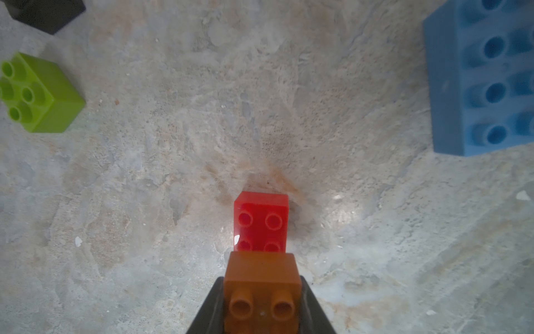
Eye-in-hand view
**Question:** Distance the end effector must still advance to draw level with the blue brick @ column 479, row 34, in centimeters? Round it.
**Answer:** 4 centimeters

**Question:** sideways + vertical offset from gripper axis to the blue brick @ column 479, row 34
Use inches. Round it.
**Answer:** right by 4 inches and up by 4 inches

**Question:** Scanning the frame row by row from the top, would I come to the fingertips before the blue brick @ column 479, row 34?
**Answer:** no

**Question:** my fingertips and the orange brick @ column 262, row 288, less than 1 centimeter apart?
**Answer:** no

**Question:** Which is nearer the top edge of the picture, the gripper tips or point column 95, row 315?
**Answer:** the gripper tips

